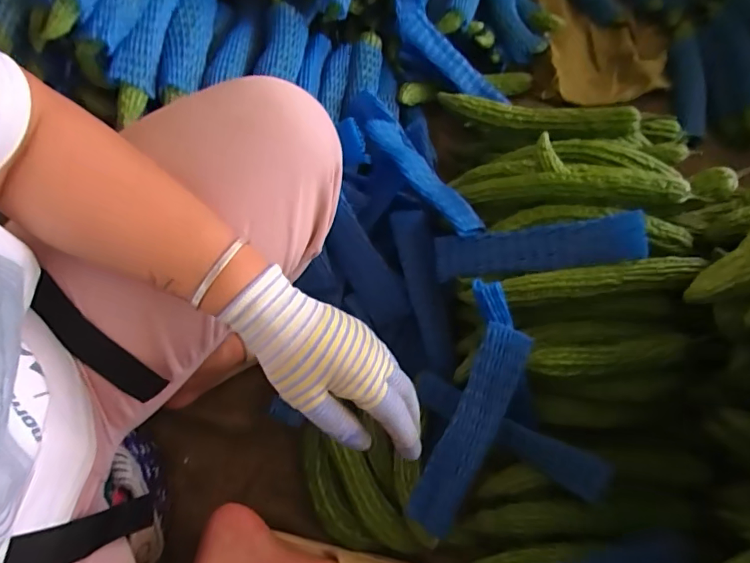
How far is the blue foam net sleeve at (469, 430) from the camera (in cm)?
52.2
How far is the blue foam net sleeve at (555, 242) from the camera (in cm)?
58.1
